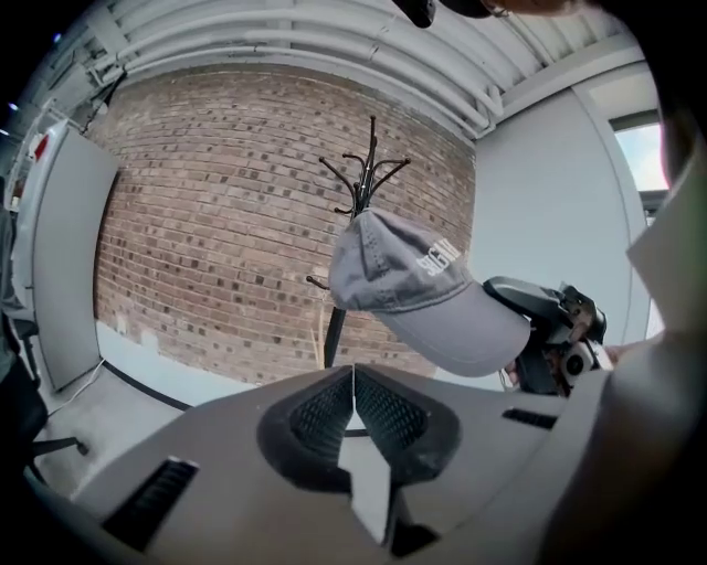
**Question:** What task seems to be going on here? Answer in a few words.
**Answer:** Handling a cap at a coat stand

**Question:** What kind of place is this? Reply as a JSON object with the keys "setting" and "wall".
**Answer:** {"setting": "indoor room, like an office", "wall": "brick"}

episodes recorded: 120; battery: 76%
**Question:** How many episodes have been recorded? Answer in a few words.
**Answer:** 120 episodes

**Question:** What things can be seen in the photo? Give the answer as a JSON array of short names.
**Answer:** ["cap", "coat stand", "gripper", "brick wall", "ceiling pipes", "white board", "office chair", "window"]

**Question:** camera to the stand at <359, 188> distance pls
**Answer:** 0.592 m

